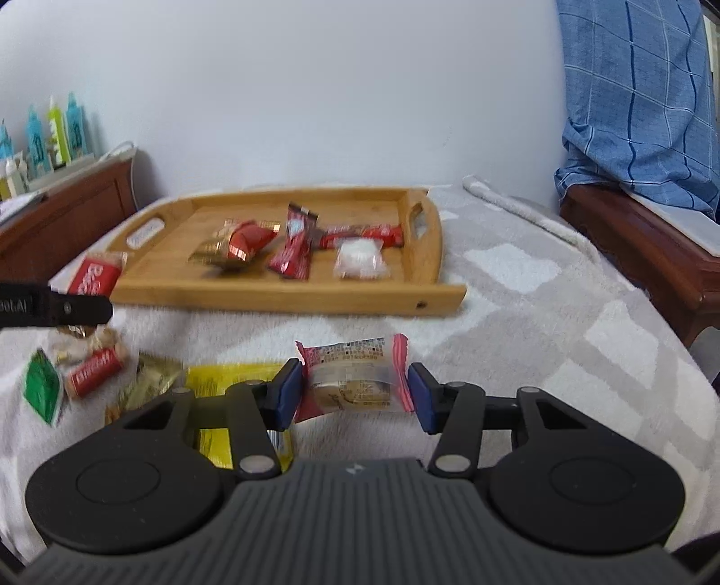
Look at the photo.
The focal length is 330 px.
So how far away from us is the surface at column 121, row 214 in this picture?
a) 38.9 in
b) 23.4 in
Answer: b) 23.4 in
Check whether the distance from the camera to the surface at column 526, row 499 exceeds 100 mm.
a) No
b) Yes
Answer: a) No
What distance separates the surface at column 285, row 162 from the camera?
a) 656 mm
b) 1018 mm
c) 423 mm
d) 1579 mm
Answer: a) 656 mm
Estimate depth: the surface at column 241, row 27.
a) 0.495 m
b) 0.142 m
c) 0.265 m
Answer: a) 0.495 m
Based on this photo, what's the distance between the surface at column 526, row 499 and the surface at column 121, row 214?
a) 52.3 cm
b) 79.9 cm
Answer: b) 79.9 cm
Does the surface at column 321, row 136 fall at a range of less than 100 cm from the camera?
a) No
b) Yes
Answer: b) Yes
